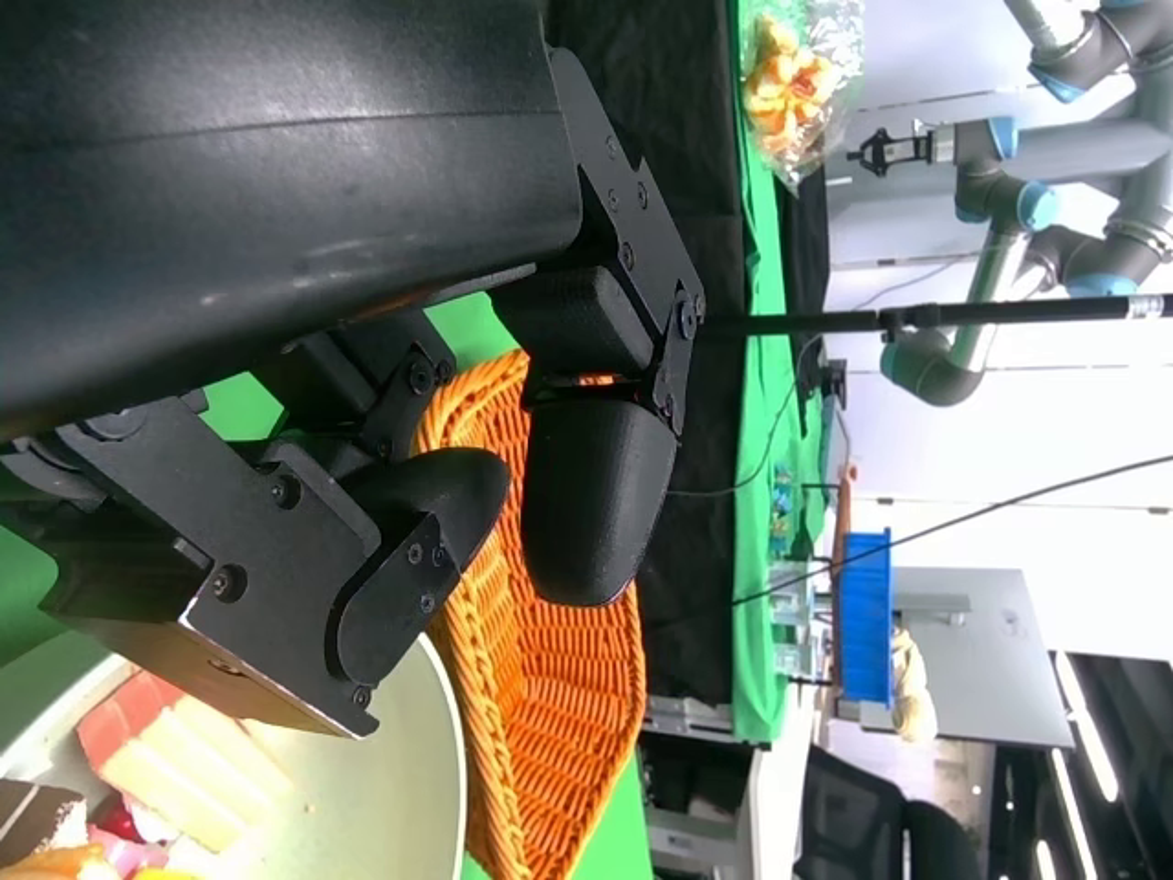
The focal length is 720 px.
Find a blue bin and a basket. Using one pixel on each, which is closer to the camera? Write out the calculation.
Blue bin: at (866, 582), depth ≈ 109.7 cm
Basket: at (547, 673), depth ≈ 51.9 cm
Comparison: 51.9 < 109.7
Closer: basket
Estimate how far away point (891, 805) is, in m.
2.006
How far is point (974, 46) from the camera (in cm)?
154.3
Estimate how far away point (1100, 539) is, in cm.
200.6
